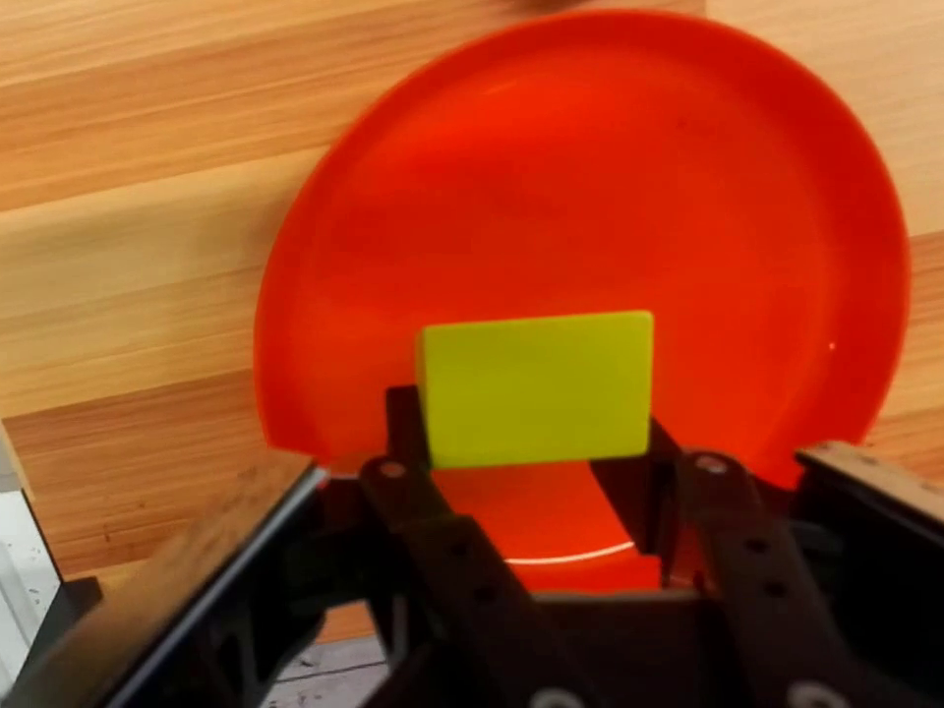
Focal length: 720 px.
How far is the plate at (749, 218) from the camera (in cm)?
19.8
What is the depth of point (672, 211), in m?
0.210
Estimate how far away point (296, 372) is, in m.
0.216
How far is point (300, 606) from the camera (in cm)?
11.8
